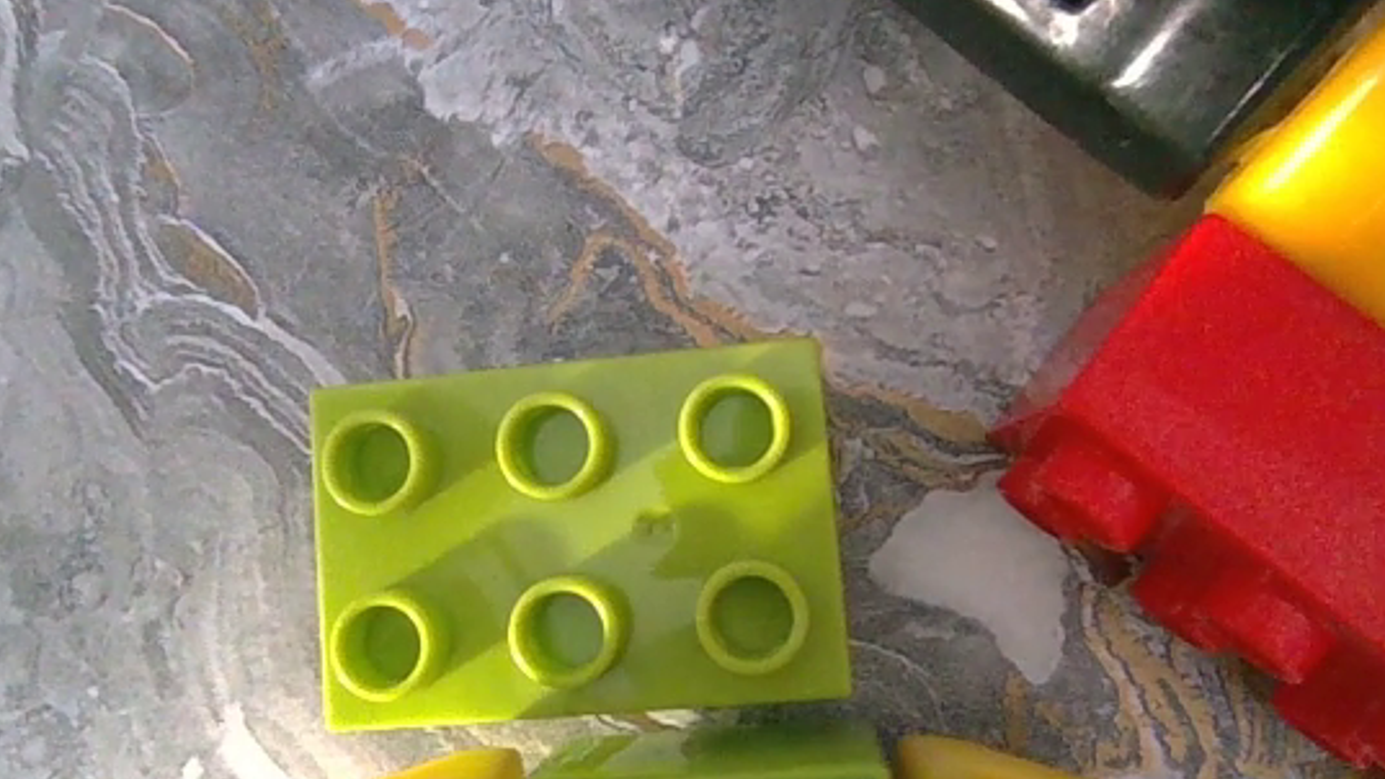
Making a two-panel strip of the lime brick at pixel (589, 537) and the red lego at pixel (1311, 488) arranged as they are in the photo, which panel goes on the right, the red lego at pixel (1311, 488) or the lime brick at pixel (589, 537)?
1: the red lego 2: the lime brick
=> 1
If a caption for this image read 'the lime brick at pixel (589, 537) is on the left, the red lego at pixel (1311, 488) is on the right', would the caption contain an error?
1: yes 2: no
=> 2
